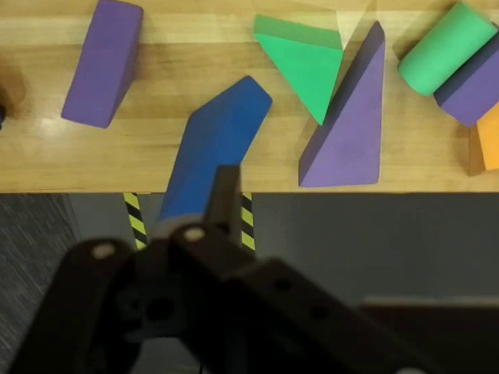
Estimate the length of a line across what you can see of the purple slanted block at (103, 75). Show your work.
Real span: about 10.3 cm
Opposite edges: (88, 124), (126, 3)
Span in pixels = sqrt((126 - 88)^2 + (124 - 3)^2) = 127 px
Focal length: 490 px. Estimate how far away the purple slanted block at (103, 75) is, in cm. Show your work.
Distance = focal length * real span / span in pixels = 490 * 10.3 / 127 = 39.7 cm
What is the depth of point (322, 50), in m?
0.39
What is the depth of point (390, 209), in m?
1.86
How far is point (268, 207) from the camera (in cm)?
187.9
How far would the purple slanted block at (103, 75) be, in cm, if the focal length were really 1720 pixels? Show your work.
Distance = focal length * real span / span in pixels = 1720 * 10.3 / 127 = 139.5 cm
